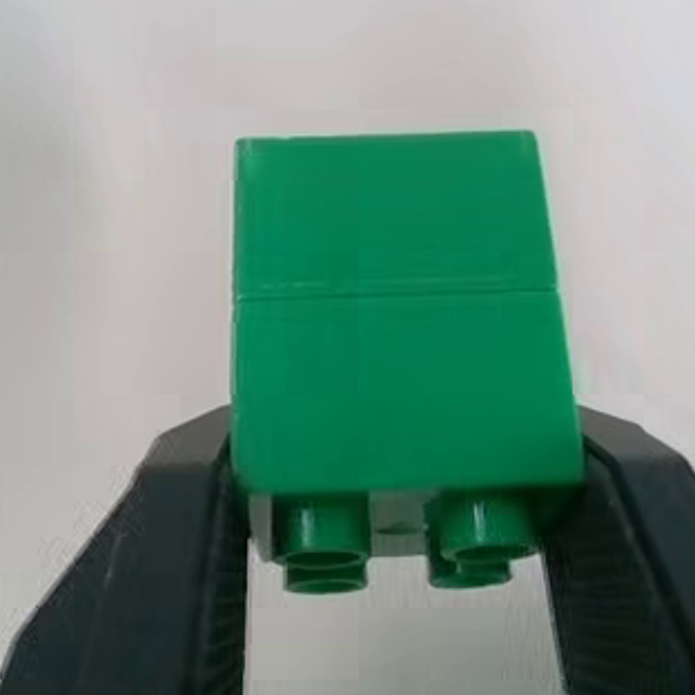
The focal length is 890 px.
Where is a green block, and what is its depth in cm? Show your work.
Position in the image: (399, 341)
Endpoints: (235, 319), (560, 309)
Size in the image = sqrt((560 - 235)^2 + (319 - 309)^2) = 325 px
Physical size ≈ 3.1 cm
Depth = focal length * physical size / size in the image = 890 * 3.1 / 325 = 8.5 cm
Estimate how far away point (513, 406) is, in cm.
8.0
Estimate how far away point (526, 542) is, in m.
0.079
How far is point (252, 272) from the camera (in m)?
0.084
